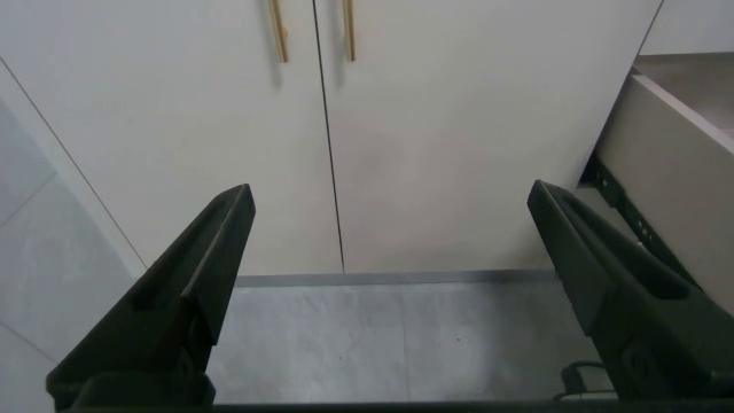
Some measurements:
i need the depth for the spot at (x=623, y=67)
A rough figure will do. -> ~462 mm
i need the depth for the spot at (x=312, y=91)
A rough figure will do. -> ~482 mm
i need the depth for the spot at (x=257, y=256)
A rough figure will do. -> ~706 mm
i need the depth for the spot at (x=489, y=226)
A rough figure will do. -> ~656 mm
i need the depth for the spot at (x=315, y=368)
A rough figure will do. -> ~717 mm
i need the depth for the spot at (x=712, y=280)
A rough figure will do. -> ~381 mm
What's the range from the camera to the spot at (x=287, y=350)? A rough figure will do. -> ~743 mm
